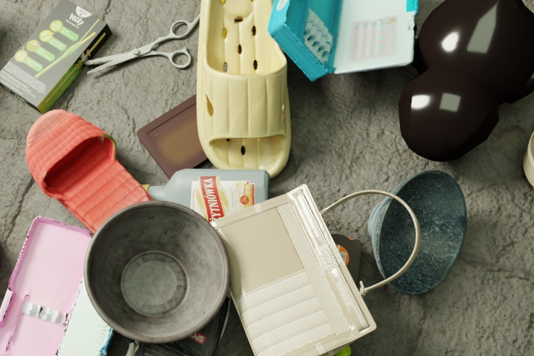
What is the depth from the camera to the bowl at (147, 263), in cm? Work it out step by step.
Opposite edges: (83, 271), (229, 271)
Real size parallel to the image plane ~ 15.1 cm
Apparent size = 229 - 83 = 146 px
Focal length ~ 660 px
Depth = focal length * real size / apparent size = 660 * 15.1 / 146 = 68.3 cm
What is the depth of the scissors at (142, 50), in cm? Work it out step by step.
Opposite edges: (87, 72), (198, 23)
Real size parallel to the image plane ~ 16.2 cm
Apparent size = sqrt((198 - 87)**2 + (72 - 23)**2) = 121 px
Depth = focal length * real size / apparent size = 660 * 16.2 / 121 = 88.4 cm
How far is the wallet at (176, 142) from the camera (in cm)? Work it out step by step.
Opposite edges: (136, 134), (196, 97)
Real size parallel to the image plane ~ 8.8 cm
Apparent size = sqrt((196 - 136)**2 + (134 - 97)**2) = 70 px
Depth = focal length * real size / apparent size = 660 * 8.8 / 70 = 83.0 cm
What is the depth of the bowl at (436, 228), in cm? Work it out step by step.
Opposite edges: (419, 172), (419, 295)
Real size parallel to the image plane ~ 13.3 cm
Apparent size = 295 - 172 = 123 px
Depth = focal length * real size / apparent size = 660 * 13.3 / 123 = 71.4 cm
